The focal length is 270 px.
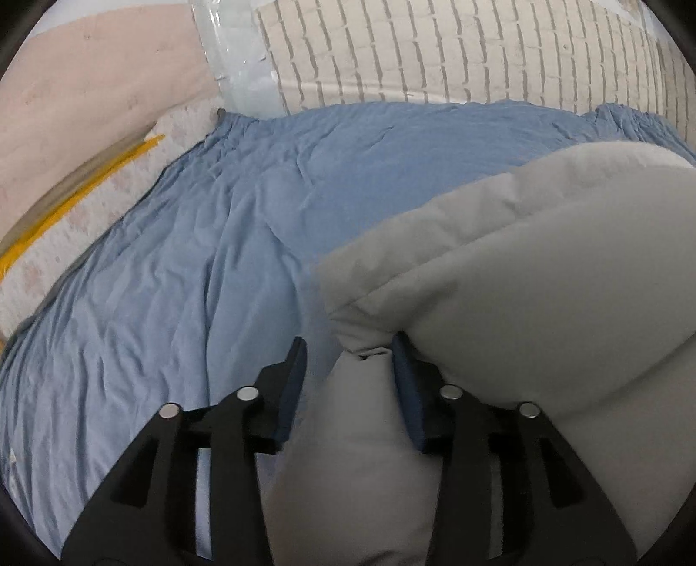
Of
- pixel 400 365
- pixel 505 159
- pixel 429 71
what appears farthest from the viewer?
pixel 429 71

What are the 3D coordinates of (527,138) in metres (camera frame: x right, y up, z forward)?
(0.396, 0.319, 0.439)

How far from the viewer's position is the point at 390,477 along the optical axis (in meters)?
0.071

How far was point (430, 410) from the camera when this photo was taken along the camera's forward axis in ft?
0.237

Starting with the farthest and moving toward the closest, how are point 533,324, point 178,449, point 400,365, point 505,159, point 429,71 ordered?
point 429,71, point 505,159, point 400,365, point 533,324, point 178,449

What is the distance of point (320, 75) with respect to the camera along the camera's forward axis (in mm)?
864

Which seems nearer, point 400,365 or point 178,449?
point 178,449

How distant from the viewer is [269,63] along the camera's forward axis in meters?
0.846

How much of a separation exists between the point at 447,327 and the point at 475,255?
2.9 cm

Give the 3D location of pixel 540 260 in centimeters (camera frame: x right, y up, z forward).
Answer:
(6.0, 0.7, 6.9)

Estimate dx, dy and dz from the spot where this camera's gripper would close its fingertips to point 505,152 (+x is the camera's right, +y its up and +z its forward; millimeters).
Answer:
(281, 266, 254)

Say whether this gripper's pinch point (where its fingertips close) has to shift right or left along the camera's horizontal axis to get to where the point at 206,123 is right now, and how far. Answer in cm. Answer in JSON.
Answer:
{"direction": "left", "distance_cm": 56.0}

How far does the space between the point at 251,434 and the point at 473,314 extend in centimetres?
8.0

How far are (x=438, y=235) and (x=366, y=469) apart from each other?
0.087 metres

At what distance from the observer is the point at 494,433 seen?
59mm

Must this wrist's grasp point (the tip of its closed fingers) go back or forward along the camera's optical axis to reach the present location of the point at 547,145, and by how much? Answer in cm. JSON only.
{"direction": "forward", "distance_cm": 27.3}

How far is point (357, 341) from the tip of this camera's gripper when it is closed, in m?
0.019

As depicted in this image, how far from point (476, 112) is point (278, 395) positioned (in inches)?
33.41

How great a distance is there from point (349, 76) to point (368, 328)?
3.646 feet

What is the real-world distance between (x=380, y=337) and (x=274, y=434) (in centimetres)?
6.2

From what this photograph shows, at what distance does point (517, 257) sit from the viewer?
0.074 meters

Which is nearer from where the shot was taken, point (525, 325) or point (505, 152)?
point (525, 325)

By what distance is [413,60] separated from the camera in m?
0.733

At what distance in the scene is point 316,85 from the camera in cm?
90.5

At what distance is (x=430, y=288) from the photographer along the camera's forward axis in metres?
0.093

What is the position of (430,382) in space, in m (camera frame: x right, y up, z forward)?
(0.027, -0.034, 0.083)
